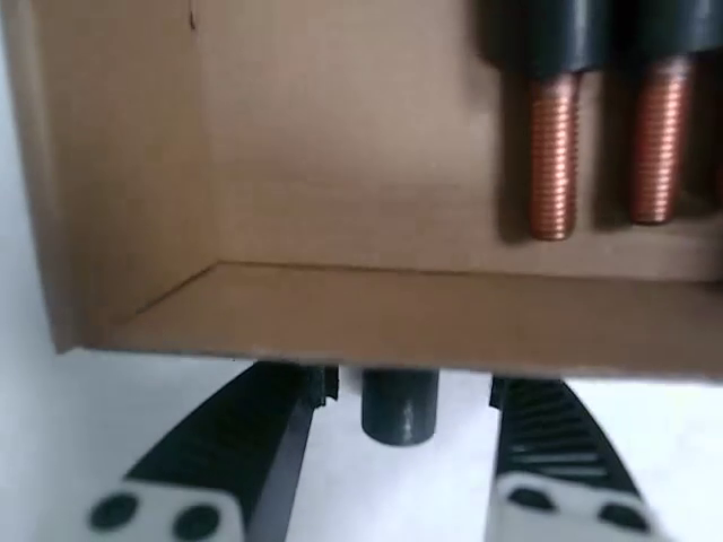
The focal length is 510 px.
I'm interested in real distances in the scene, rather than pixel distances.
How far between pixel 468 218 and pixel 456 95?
1.08 inches

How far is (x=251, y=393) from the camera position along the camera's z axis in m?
0.107

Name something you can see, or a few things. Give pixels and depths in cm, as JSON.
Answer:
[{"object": "dark sleeve", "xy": [400, 407], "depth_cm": 11.5}]

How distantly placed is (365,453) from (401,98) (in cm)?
9.6

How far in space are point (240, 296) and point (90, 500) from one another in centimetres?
4.5

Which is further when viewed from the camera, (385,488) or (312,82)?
(385,488)

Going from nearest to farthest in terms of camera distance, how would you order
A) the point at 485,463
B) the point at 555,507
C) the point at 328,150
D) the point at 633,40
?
the point at 555,507 → the point at 633,40 → the point at 328,150 → the point at 485,463

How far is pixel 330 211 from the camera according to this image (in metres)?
0.122

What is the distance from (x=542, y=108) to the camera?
10.1cm

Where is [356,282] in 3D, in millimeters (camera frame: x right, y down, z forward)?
(0, 4, 116)

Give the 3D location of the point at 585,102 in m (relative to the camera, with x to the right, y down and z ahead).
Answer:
(0.049, -0.035, 0.109)

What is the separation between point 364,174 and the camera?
0.119 m

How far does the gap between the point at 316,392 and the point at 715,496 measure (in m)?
0.114

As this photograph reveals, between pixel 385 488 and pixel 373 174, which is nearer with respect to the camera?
pixel 373 174

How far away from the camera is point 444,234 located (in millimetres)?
121

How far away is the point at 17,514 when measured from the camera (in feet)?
0.538

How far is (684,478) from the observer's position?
5.43 inches

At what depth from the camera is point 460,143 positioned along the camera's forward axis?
0.376 feet
